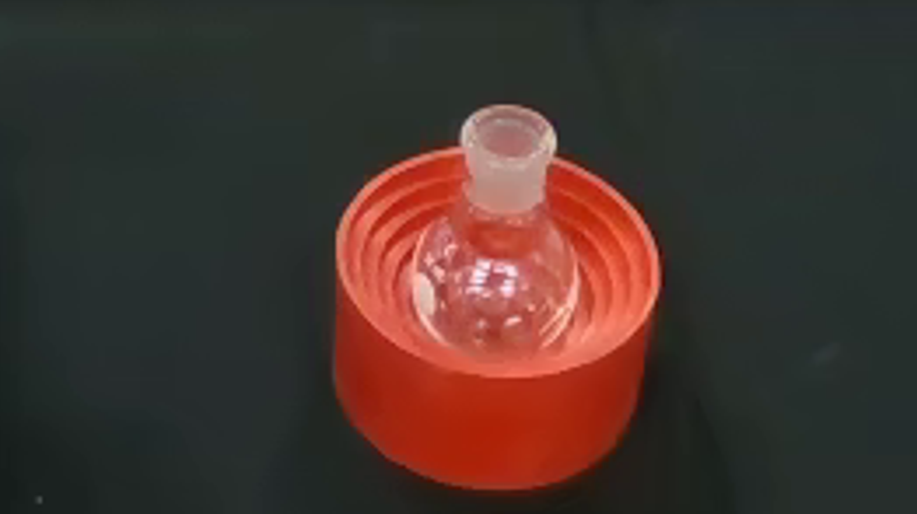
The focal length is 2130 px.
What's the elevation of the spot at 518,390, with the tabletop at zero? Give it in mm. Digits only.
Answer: 43
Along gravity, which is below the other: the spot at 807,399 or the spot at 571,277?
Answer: spot at 807,399
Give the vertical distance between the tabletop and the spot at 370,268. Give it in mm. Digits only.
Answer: 43
